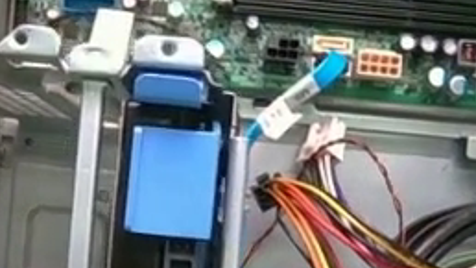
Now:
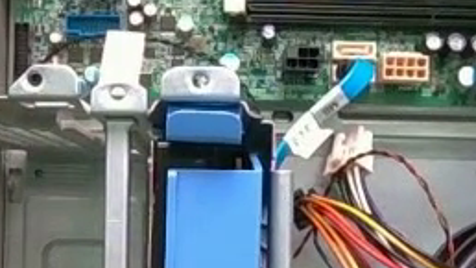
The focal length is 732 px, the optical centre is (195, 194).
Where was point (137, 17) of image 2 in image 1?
[130, 0]
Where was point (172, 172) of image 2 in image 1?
[138, 129]
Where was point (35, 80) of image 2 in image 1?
[21, 39]
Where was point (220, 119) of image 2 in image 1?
[184, 84]
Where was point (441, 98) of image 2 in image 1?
[413, 97]
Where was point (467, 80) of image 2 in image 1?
[437, 80]
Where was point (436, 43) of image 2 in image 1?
[409, 43]
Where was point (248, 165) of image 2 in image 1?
[209, 128]
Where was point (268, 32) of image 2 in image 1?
[252, 22]
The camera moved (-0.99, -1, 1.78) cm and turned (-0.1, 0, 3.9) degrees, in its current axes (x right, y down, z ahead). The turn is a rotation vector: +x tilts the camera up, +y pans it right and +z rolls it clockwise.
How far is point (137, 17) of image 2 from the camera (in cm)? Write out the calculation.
In image 1: (130, 0)
Lens distortion: small
With the camera's turn undone = (130, 0) rotated by (0.1, 0, -3.9) degrees = (117, 4)
Parallax in x = 117 - 137 = -20 px
Pixels from centre = 117 - 195 = -78 px
Depth = (focal length * move right - pixels from centre * move ahead) / parallax = (732 * (-0.99) - (-78) * 1.78) / (-20) = (-724.68 - (-138.84)) / (-20) = -585.84 / (-20) = 29.3 cm
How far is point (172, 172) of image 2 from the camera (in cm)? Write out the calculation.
In image 1: (138, 129)
Lens distortion: small
With the camera's turn undone = (138, 129) rotated by (0.1, 0, -3.9) degrees = (134, 132)
Parallax in y = 132 - 172 = -40 px
Pixels from centre = 132 - 194 = -62 px
Depth = (focal length * move down - pixels from centre * move ahead) / parallax = (732 * (-1) - (-62) * 1.78) / (-40) = (-732 - (-110.36)) / (-40) = -621.64 / (-40) = 15.5 cm
